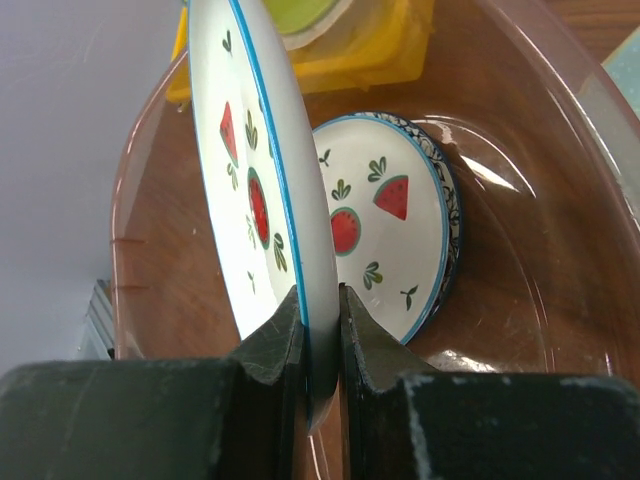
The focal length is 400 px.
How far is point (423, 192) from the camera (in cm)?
26.6
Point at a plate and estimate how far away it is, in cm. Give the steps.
Location: (385, 195)
Opposite edges: (370, 113), (409, 339)
Span in pixels = √((409 − 370)² + (339 − 113)²) = 229 px
True span ≈ 17.2 cm
Distance = focal length × true span ÷ span in pixels = 400 × 17.2 ÷ 229 = 30.0 cm
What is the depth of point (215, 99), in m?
0.23
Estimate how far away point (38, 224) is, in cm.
64.3
